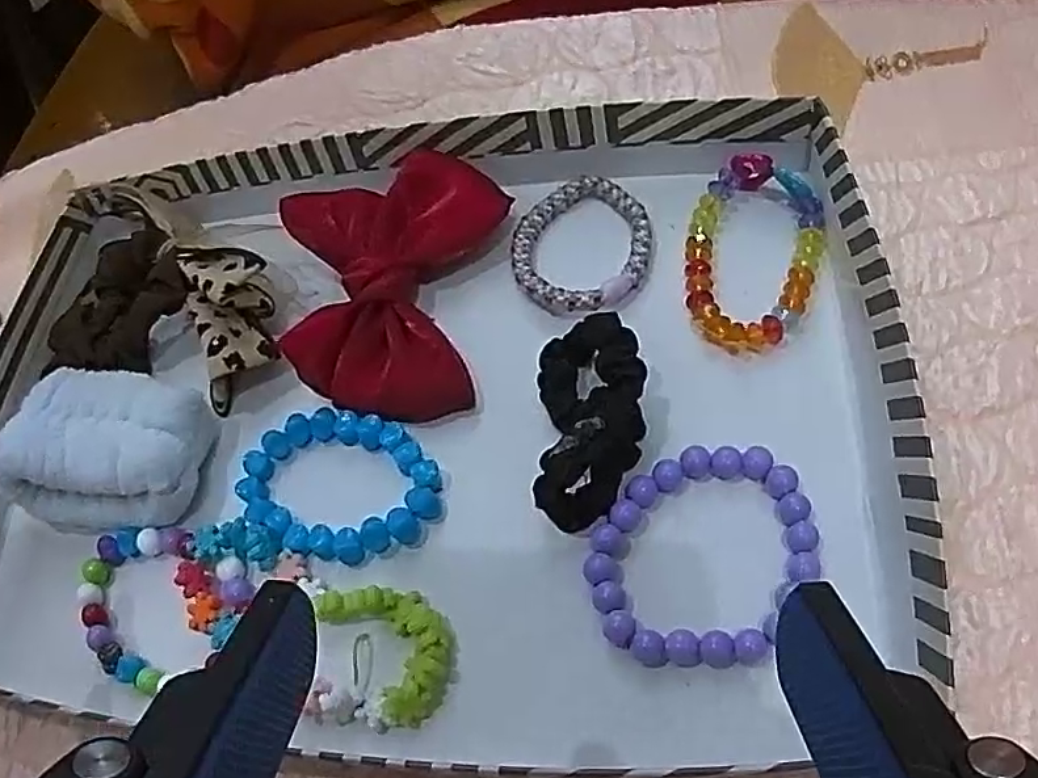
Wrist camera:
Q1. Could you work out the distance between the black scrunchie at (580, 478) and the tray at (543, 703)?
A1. 64 mm.

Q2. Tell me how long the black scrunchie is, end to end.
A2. 66 mm.

